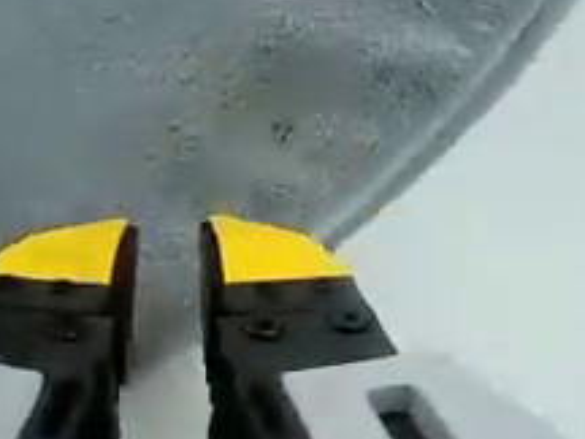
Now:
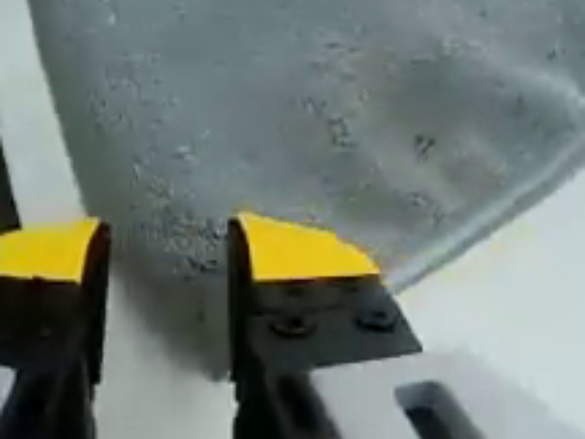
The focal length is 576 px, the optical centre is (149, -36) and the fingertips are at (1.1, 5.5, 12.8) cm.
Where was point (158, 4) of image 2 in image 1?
out of view
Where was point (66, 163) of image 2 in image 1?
out of view
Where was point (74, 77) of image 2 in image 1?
out of view
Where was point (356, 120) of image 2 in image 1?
[199, 124]
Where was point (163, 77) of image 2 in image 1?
out of view
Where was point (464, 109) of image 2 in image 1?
[324, 87]
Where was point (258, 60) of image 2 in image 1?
[90, 84]
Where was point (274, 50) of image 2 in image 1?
[103, 72]
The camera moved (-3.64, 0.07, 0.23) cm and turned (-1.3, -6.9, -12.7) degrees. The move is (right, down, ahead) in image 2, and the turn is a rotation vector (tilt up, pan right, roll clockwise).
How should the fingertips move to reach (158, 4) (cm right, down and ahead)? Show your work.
In image 1: out of view, so can't triangulate
Depth ~ 17.6 cm
Right of the camera = (x - centre x) * depth / focal length = (158 - 149) * 17.6 / 576 = 0.3 cm
Down from the camera = (y - centre y) * depth / focal length = (4 - (-36)) * 17.6 / 576 = 1.2 cm
Offset = (right, down, depth) - fingertips = (0.3, 1.2, 17.6) - (1.1, 5.5, 12.8) = (-0.8, -4.3, 4.8) cm
Would the fingertips close on that exact spot? no
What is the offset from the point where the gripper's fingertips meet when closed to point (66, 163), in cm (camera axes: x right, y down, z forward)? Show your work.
In image 1: out of view, so can't triangulate
Depth ~ 15.0 cm
Right of the camera ~ -2.3 cm
Down from the camera ~ 5.5 cm
Offset = (right, down, depth) - fingertips = (-2.3, 5.5, 15.0) - (1.1, 5.5, 12.8) = (-3.4, 0.0, 2.2) cm
Would the fingertips close on that exact spot? no
